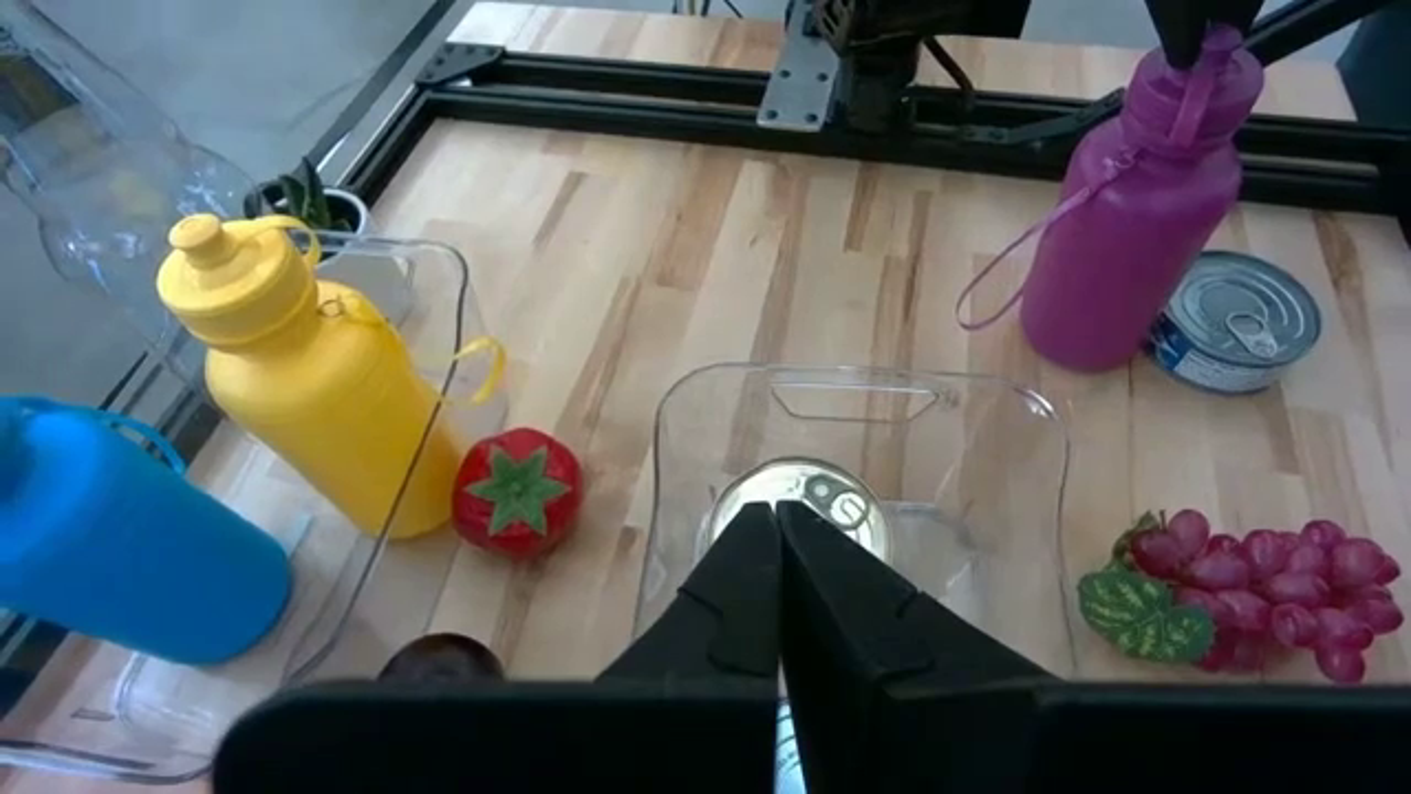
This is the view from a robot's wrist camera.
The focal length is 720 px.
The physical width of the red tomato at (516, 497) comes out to 6.1 centimetres.
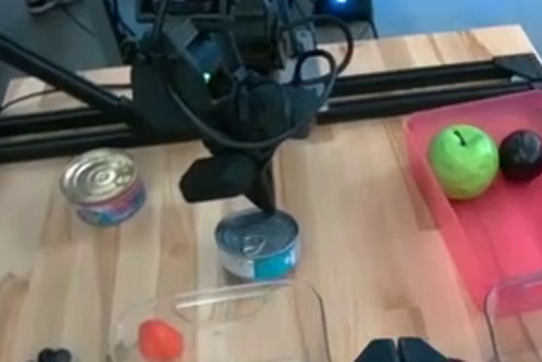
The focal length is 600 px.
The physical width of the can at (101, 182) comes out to 7.4 centimetres.
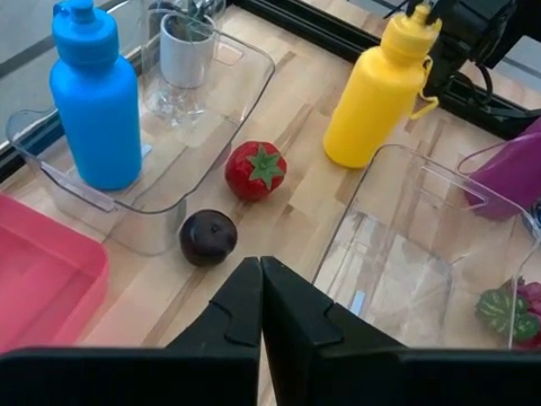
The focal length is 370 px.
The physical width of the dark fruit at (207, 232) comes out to 5.6 centimetres.
